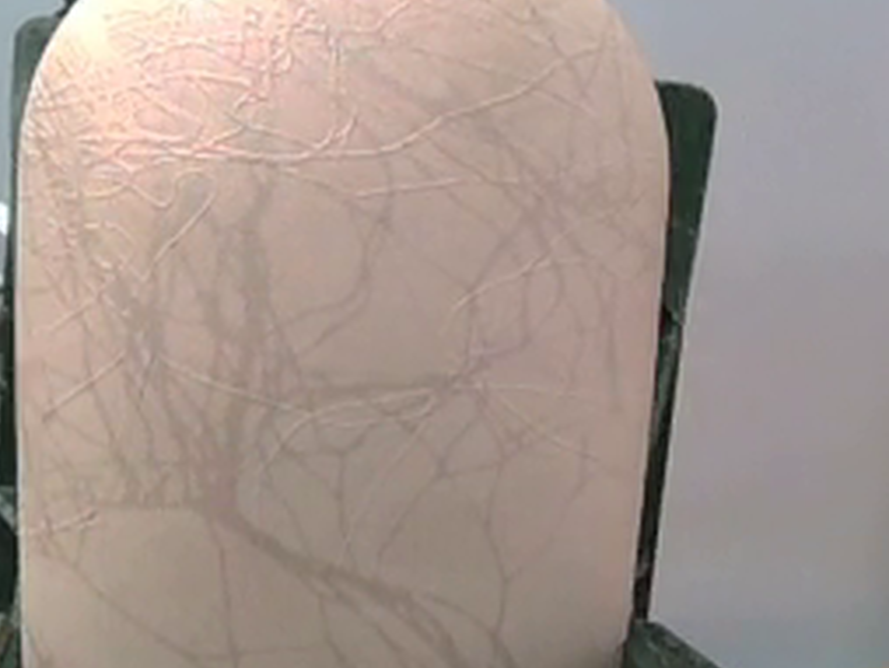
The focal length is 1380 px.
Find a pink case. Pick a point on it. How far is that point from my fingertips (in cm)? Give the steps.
Where the fingertips would meet: at (343, 649), depth ~ 14.9 cm
Pink case: at (344, 162), depth ~ 11.5 cm
Ahead = object depth - fingertip depth = 11.5 - 14.9 = -3.4 cm
Right of the fingertips ~ 0.1 cm
Down from the fingertips ~ -4.5 cm
Total distance = sqrt(ahead**2 + right**2 + down**2) = sqrt((-3.4)**2 + 0.1**2 + (-4.5)**2) = 5.6 cm
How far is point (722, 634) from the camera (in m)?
0.900
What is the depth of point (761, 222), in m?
0.775
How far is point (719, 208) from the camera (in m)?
0.767
